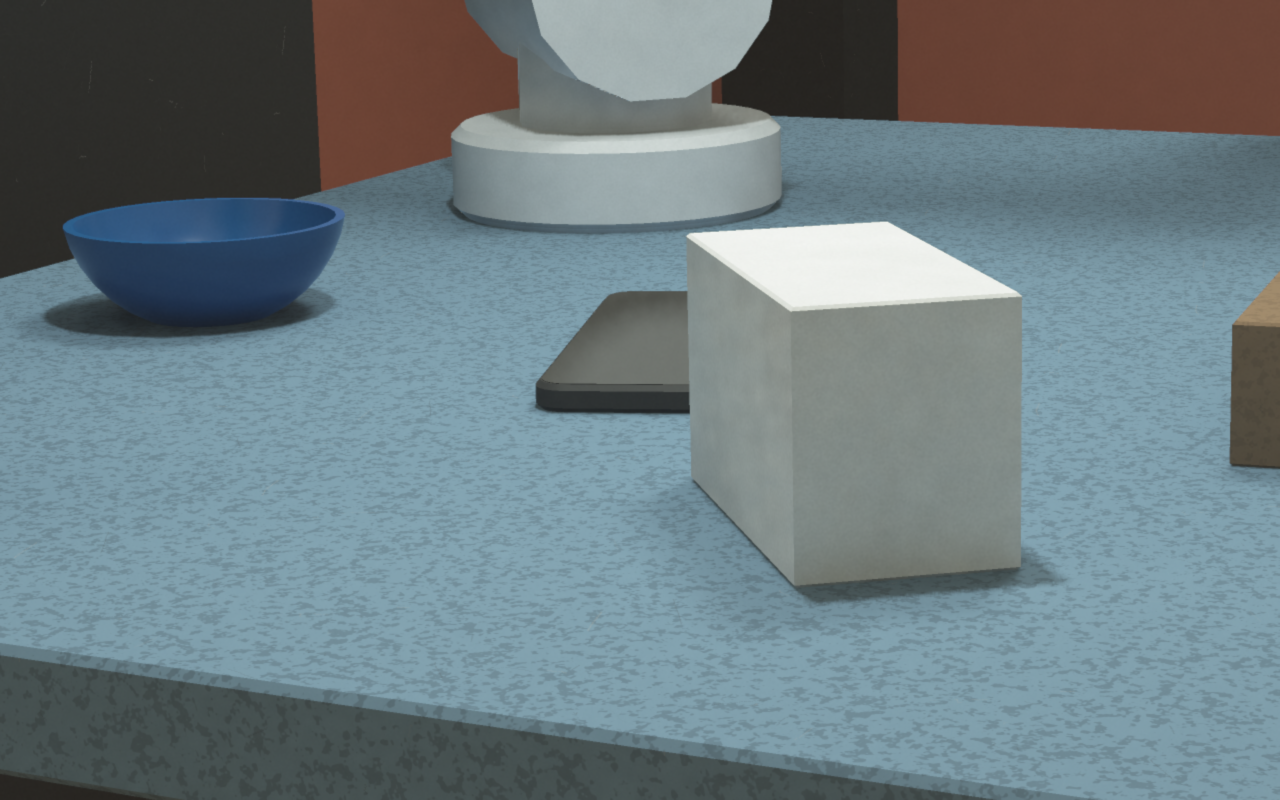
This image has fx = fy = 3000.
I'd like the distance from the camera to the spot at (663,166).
That's 113.3 cm.
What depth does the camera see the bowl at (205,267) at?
Around 95.1 cm.
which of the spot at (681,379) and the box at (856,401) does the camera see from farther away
Probably the spot at (681,379).
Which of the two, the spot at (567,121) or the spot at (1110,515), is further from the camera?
It would be the spot at (567,121).
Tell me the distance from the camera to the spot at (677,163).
Maybe 113.5 cm.
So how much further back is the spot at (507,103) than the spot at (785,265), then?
Around 297.0 cm deeper.
